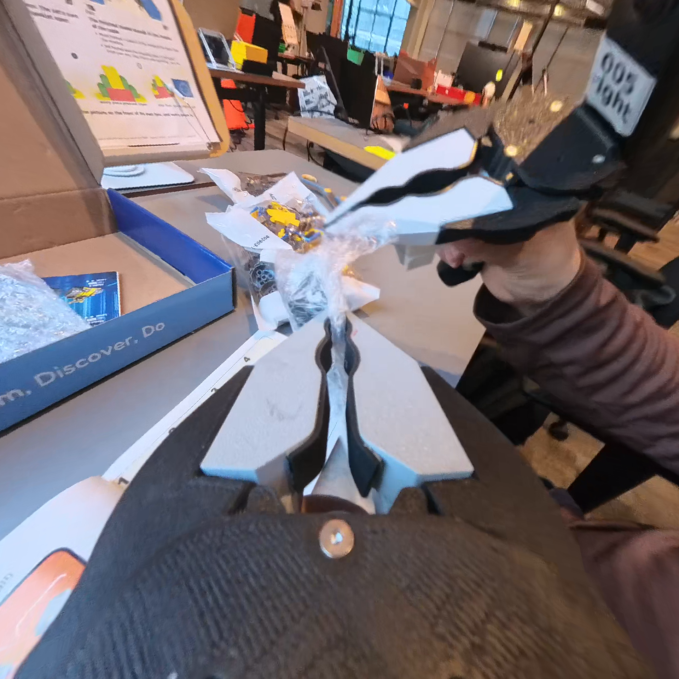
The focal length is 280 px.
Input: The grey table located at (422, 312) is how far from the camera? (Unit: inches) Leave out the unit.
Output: 16.7
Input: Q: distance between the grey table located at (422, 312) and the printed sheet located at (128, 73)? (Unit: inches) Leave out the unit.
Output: 22.1
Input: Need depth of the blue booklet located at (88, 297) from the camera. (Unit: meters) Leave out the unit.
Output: 0.298
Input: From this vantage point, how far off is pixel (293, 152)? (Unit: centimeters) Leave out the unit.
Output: 328.9
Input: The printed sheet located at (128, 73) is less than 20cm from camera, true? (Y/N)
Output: N
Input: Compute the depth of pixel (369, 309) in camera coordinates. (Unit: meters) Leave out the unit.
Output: 0.401
